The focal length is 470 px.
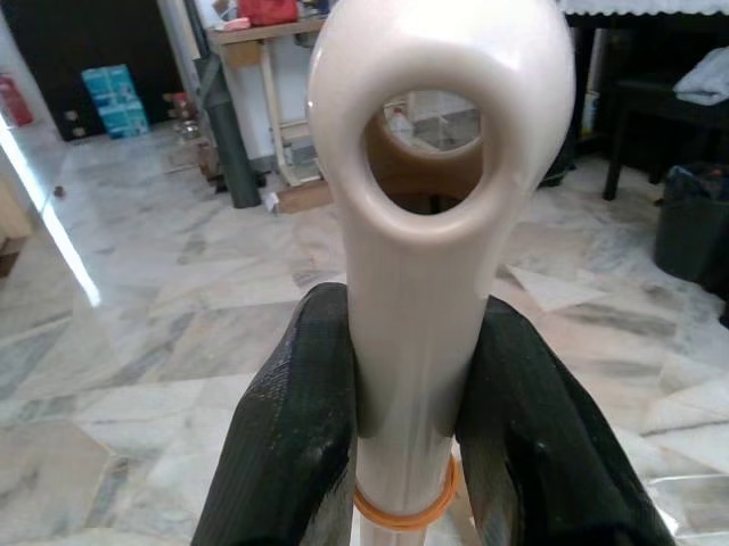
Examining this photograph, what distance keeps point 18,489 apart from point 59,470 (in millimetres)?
77

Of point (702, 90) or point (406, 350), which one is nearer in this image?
point (406, 350)

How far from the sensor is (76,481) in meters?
0.976

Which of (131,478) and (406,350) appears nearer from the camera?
(406,350)

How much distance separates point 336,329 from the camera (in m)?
0.076

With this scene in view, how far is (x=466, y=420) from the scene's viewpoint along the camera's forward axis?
0.080 meters

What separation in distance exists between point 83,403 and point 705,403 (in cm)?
145.0

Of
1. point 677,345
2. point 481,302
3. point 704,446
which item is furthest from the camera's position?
point 677,345

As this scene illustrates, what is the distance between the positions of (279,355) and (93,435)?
4.047ft

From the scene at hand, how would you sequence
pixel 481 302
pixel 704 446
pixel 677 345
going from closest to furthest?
pixel 481 302 < pixel 704 446 < pixel 677 345

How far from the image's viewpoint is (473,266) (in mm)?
61

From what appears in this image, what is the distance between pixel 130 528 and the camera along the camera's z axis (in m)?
0.884

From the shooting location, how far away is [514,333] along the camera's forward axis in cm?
7.6

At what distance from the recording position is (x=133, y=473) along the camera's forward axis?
0.978 meters

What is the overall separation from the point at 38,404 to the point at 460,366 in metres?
1.426

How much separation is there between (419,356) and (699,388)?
1.226 meters

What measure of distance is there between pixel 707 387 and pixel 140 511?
4.028 feet

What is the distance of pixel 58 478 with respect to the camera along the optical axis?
0.987 meters

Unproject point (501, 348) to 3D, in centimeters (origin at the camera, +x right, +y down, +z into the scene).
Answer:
(2.1, 1.2, 7.4)

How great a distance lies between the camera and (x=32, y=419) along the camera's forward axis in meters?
1.130

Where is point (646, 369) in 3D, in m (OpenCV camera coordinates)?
(0.650, 0.229, 1.083)

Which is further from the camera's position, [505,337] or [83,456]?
[83,456]

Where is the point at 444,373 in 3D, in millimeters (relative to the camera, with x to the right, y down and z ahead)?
(12, 16, 72)
